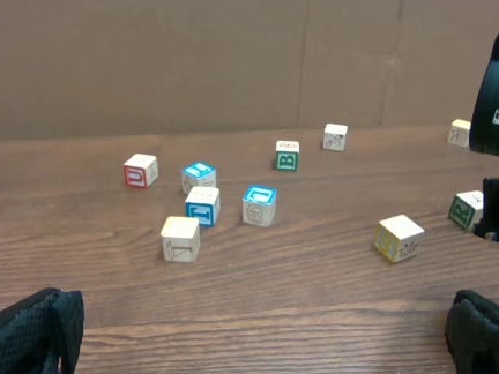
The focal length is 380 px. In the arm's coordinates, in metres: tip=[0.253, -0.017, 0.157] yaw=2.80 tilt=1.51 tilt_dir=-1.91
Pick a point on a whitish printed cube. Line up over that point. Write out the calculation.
Whitish printed cube: pixel (399, 239)
Spot straight below the gripper: below the picture
Error right in the picture: about 0.139 m
Error up in the picture: about 0.201 m
Picture right, in the arm's axes = (cos(yaw), sin(yaw)) = (cos(2.80), sin(2.80)) = (-0.942, 0.335)
Picture up, in the arm's axes = (-sin(yaw), cos(yaw)) = (-0.335, -0.942)
Move = error right * picture right + error up * picture up = 0.139 * (-0.942, 0.335) + 0.201 * (-0.335, -0.942) = (-0.198, -0.143) m
Target = tip + move = (0.253, -0.017) + (-0.198, -0.143) = (0.055, -0.160) m
Distance to move = sqrt((-0.198)^2 + (-0.143)^2) = 0.244 m
Lined up before the move (within 0.02 m)? 0.244 >= 0.02, so no
